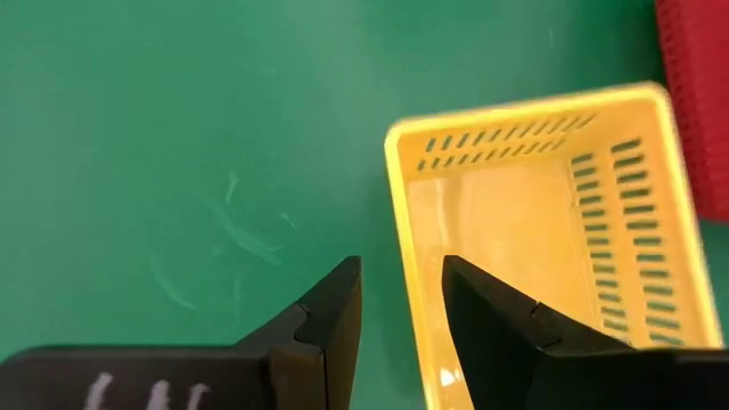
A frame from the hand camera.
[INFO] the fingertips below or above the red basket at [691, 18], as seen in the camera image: below
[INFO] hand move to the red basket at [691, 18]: 14.6 cm right, 7.8 cm up, 10.2 cm forward
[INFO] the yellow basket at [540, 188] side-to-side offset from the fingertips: 8.0 cm right
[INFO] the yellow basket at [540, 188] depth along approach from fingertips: 8.8 cm
